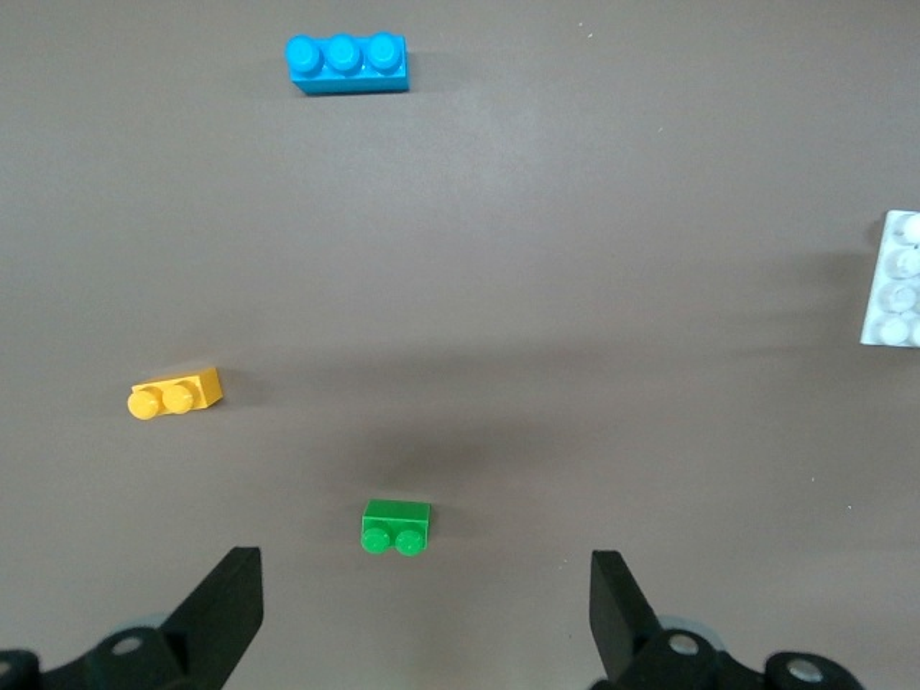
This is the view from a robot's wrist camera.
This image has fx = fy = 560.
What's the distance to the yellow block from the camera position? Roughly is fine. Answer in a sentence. That's 0.49 m.
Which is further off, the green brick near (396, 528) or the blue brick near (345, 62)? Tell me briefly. the green brick
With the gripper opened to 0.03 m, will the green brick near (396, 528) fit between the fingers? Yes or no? No
